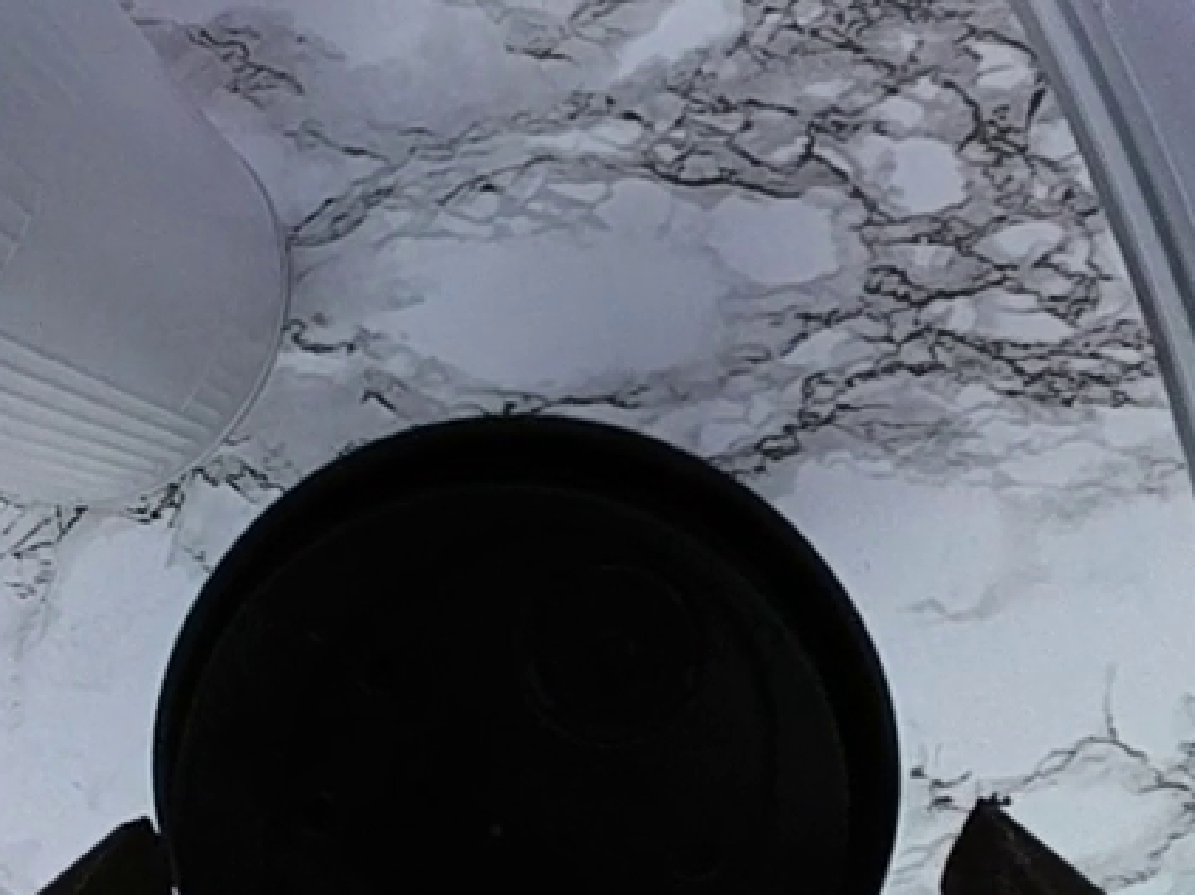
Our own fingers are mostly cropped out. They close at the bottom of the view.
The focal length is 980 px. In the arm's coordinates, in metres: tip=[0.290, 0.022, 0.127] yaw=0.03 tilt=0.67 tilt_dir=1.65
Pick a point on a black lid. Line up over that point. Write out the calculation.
Black lid: pixel (526, 755)
Where the gripper would land: (562, 879)
Gap right in the picture ≈ -0.004 m
Gap up in the picture ≈ 0.015 m
Picture right, in the arm's axes = (cos(yaw), sin(yaw)) = (cos(0.03), sin(0.03)) = (1.000, 0.030)
Picture up, in the arm's axes = (-sin(yaw), cos(yaw)) = (-0.030, 1.000)
Move = gap right × picture right + gap up × picture up = -0.004 × (1.000, 0.030) + 0.015 × (-0.030, 1.000) = (-0.004, 0.015) m
Target = tip + move = (0.290, 0.022) + (-0.004, 0.015) = (0.286, 0.037) m
Length of the move = √((-0.004)² + 0.015²) = 0.016 m
Lined up before moving (within 0.02 m)? 0.016 < 0.02, so yes
